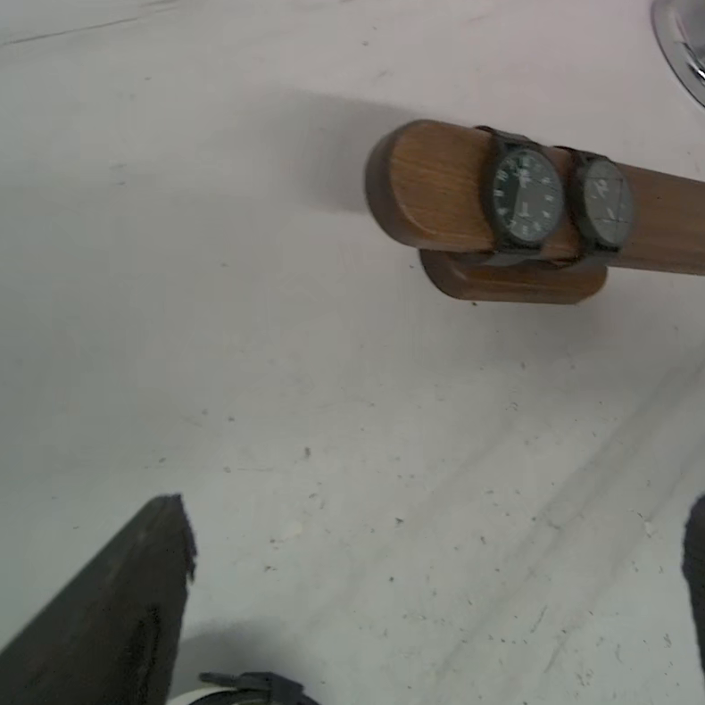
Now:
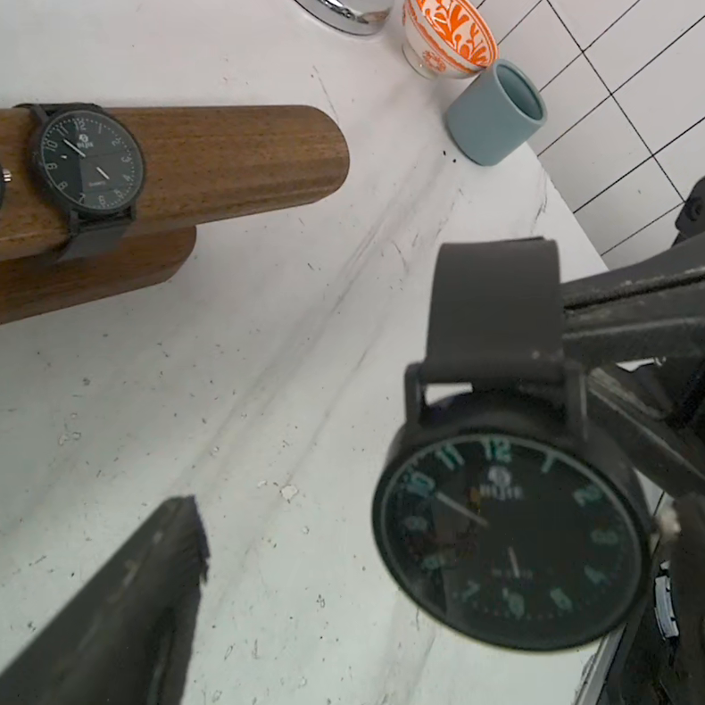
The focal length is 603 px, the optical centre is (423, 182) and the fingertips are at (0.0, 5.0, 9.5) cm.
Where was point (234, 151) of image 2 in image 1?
[681, 216]
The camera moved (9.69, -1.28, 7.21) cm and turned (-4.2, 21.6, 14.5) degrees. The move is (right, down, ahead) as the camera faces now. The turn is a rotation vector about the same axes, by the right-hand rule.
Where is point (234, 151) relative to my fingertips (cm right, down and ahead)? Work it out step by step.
In image 1: (681, 216)
Lens distortion: small
Corrected for the turn = (681, 216) rotated by (4.2, -21.6, -14.5) degrees = (437, 138)
Parallax in x = 437 - 234 = 203 px
Pixels from centre = 437 - 423 = 14 px
Depth = (focal length * move right - pixels from centre * move ahead) / parallax = (603 * 9.69 - 14 * 7.21) / 203 = (5843.07 - 100.94) / 203 = 5742.13 / 203 = 28.3 cm
Right of the camera = (x - centre x) * depth / focal length = (234 - 423) * 28.3 / 603 = -8.9 cm
Down from the camera = (y - centre y) * depth / focal length = (151 - 182) * 28.3 / 603 = -1.5 cm
Offset = (right, down, depth) - fingertips = (-8.9, -1.5, 28.3) - (0.0, 5.0, 9.5) = (-8.9, -6.5, 18.8) cm
Would closing now pinch that exact spot? no
